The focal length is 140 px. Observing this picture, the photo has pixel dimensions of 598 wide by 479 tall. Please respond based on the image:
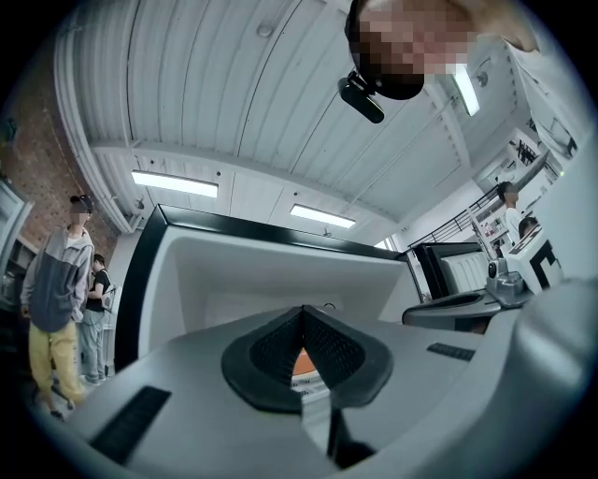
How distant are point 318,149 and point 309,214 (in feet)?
2.978

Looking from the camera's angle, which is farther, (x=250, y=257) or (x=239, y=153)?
(x=239, y=153)

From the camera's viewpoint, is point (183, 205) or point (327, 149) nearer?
point (327, 149)

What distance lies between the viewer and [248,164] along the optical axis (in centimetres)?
154.0

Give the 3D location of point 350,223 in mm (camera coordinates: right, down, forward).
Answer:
(878, -274, 2355)

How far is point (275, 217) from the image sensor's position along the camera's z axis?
263.9 cm

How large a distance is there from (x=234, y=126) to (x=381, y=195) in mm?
2495

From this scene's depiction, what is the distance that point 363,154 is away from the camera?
64.76 inches

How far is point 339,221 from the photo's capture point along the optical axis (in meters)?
2.276

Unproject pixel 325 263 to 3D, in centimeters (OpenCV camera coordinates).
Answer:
(3.3, 3.1, 17.8)

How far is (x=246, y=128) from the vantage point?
125.1cm

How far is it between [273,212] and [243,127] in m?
1.481

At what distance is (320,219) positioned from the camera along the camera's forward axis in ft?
7.156

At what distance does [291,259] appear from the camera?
0.158 m

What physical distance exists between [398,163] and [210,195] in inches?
104.95

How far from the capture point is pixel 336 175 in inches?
75.92

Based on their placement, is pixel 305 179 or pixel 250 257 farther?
pixel 305 179

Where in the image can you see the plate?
[302,361]
